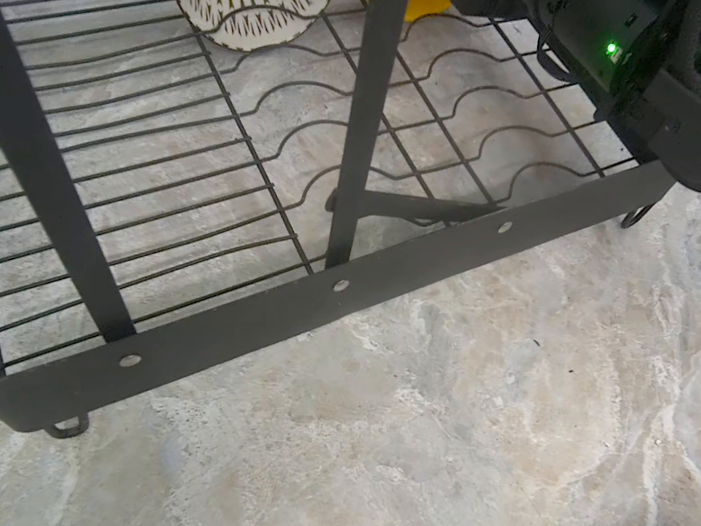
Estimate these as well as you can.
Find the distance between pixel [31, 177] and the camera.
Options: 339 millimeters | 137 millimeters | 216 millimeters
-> 137 millimeters
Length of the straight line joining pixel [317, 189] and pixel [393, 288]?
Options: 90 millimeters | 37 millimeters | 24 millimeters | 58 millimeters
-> 90 millimeters
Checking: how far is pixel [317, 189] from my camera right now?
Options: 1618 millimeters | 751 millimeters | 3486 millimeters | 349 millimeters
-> 349 millimeters
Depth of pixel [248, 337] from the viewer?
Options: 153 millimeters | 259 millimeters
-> 259 millimeters
